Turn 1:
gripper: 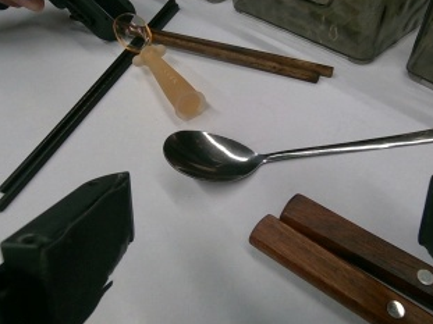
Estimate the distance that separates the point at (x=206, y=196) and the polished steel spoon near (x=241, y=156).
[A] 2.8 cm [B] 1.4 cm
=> A
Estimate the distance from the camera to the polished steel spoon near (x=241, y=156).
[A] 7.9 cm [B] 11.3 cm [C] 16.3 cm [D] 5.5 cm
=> C
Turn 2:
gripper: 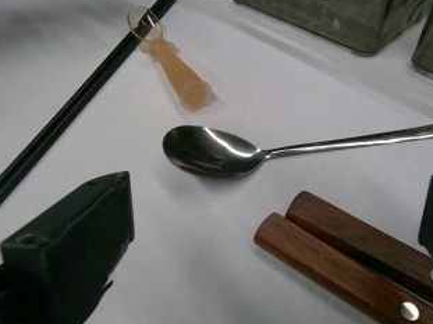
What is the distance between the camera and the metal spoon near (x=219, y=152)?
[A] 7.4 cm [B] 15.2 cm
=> B
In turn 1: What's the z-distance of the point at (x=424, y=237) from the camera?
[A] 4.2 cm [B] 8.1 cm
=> B
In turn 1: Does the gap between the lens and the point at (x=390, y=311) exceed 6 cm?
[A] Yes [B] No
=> A
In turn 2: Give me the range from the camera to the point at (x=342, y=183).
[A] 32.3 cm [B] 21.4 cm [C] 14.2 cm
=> C
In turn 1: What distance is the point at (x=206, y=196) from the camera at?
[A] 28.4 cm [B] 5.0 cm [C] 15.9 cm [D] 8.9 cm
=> C
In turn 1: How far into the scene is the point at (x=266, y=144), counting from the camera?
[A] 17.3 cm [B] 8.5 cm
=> A
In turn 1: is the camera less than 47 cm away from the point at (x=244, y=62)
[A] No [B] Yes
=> B
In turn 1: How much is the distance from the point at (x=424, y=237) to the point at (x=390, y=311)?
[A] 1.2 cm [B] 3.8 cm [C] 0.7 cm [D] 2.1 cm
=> B
